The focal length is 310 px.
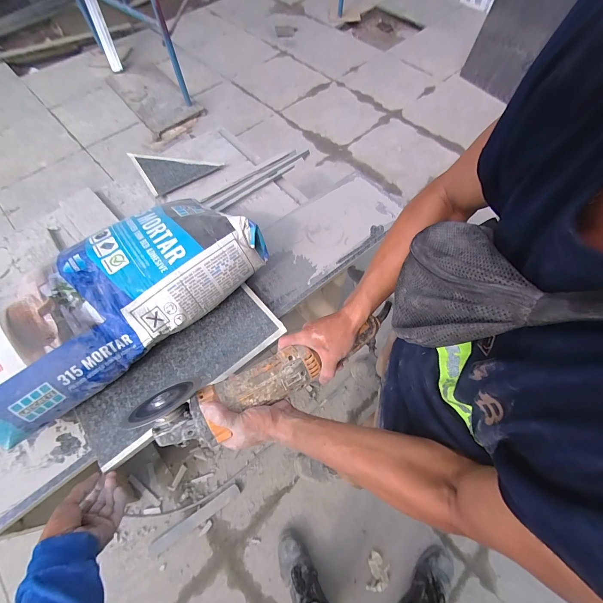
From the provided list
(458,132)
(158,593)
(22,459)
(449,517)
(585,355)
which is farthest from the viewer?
(458,132)

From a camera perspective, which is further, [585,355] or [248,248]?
[248,248]

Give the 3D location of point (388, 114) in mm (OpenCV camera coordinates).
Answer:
(581, -1255, 2051)

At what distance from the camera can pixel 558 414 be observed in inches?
7.10

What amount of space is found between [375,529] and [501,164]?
1242 mm

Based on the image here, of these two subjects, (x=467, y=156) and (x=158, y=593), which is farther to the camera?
(x=158, y=593)

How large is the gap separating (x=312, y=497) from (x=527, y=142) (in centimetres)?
124.1

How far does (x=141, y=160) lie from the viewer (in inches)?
33.02

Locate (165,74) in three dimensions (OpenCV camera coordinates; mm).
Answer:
(-965, -1608, 2169)

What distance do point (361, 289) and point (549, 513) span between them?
0.322 meters

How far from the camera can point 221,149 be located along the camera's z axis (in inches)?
34.45

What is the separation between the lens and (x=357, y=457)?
0.368 meters

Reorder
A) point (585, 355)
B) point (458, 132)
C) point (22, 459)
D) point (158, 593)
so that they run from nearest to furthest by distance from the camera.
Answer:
point (585, 355)
point (22, 459)
point (158, 593)
point (458, 132)

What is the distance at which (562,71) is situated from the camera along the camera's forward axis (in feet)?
0.715

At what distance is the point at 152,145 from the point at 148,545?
210.1 cm

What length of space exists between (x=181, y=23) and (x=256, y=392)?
2.561 meters

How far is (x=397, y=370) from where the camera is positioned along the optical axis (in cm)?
48.4

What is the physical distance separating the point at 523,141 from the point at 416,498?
354 millimetres

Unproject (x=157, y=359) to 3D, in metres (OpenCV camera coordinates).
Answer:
(-0.266, 0.108, 0.565)

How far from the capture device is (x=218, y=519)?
107.6 centimetres

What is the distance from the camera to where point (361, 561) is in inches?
40.87

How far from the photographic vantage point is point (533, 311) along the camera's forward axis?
19.7 cm

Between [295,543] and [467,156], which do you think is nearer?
[467,156]
